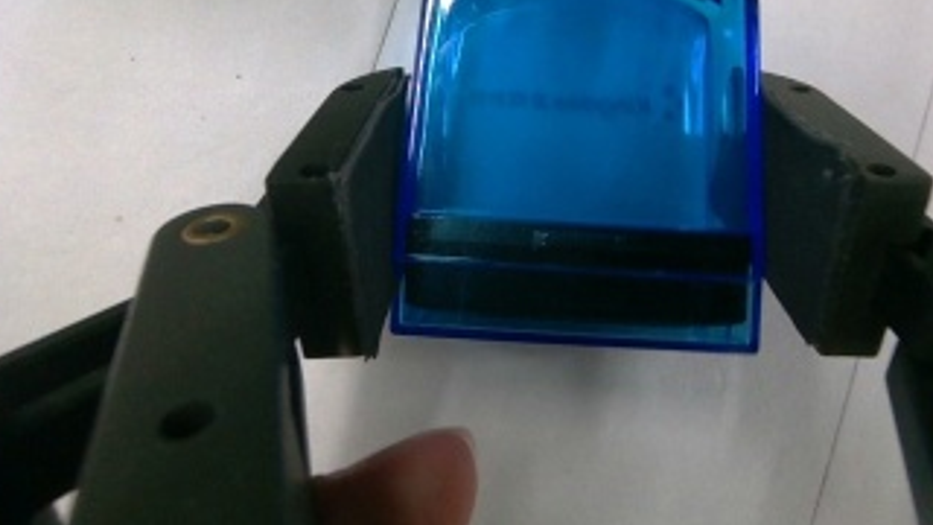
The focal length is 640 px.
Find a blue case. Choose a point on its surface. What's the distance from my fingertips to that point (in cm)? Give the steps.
Where the fingertips would meet: at (555, 153), depth: about 10.8 cm
Blue case: at (581, 223), depth: about 7.7 cm
Forward = object depth - fingertip depth = 7.7 - 10.8 = -3.1 cm
Right of the fingertips: about 0.2 cm
Down from the fingertips: about 1.0 cm
Distance = sqrt(forward^2 + right^2 + down^2) = sqrt((-3.1)^2 + 0.2^2 + 1.0^2) = 3.3 cm
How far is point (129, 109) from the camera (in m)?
0.108
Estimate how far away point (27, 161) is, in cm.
10.8
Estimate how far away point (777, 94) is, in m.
0.086
